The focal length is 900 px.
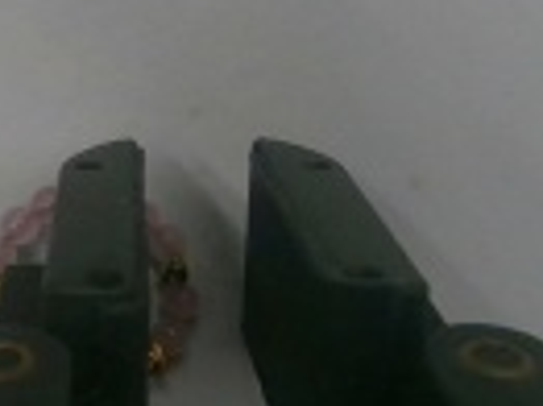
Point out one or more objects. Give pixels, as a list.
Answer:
- pink bead bracelet [22,225]

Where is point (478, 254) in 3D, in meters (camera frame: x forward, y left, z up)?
(0.126, -0.026, -0.007)

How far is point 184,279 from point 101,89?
2.6 centimetres

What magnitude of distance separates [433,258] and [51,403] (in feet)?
0.234

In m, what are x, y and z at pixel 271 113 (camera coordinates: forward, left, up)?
(0.118, 0.000, 0.012)

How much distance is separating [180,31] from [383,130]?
30mm

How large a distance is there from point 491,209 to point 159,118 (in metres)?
0.046

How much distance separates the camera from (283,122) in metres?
0.119

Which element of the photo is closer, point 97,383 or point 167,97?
point 97,383

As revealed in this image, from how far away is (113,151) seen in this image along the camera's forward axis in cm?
10.8

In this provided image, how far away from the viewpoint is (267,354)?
0.089 metres

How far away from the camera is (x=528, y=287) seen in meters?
0.127

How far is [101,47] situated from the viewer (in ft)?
0.370

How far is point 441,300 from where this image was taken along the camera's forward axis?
124mm

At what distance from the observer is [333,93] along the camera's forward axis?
0.397ft

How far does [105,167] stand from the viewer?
94 mm

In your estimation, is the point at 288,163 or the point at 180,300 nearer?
the point at 288,163

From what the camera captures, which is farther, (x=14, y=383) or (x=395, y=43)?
(x=395, y=43)
